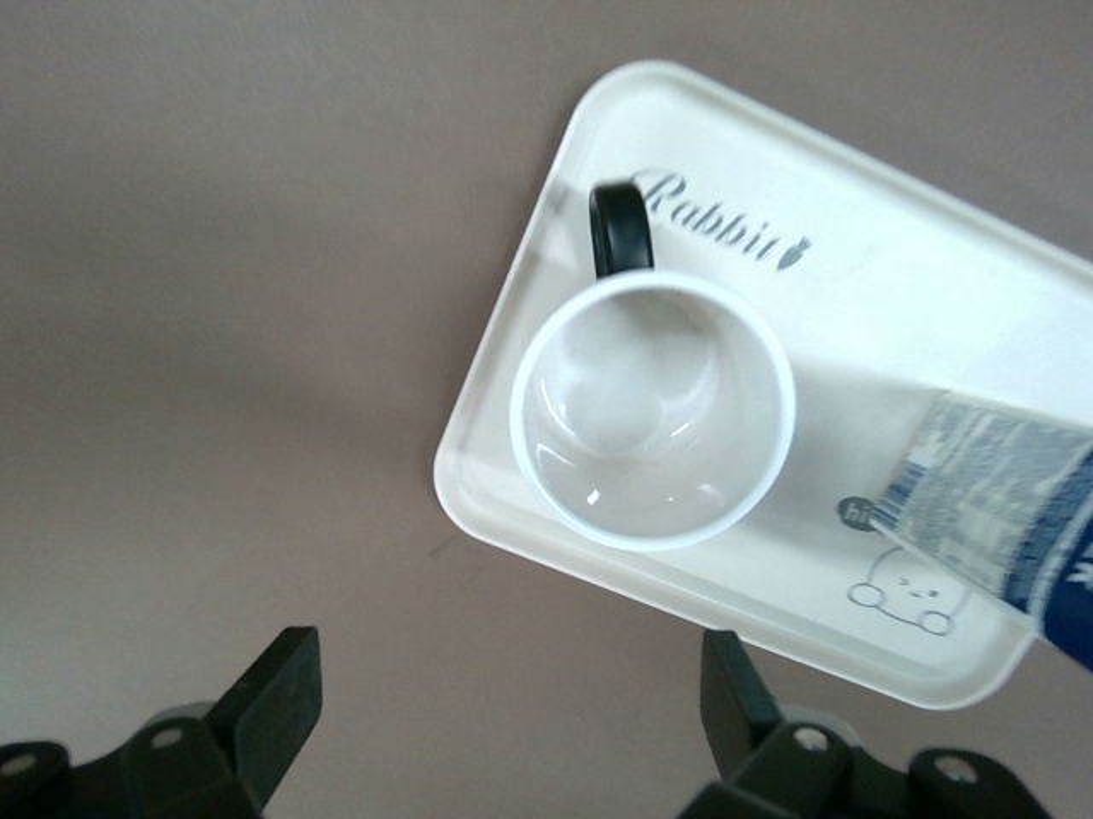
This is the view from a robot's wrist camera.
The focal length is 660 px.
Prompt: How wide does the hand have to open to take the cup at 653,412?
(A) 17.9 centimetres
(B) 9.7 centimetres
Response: B

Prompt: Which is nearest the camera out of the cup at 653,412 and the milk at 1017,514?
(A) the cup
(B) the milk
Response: B

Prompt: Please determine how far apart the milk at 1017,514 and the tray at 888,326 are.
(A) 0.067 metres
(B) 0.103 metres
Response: B

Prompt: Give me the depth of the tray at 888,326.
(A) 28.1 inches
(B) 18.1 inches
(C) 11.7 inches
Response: C

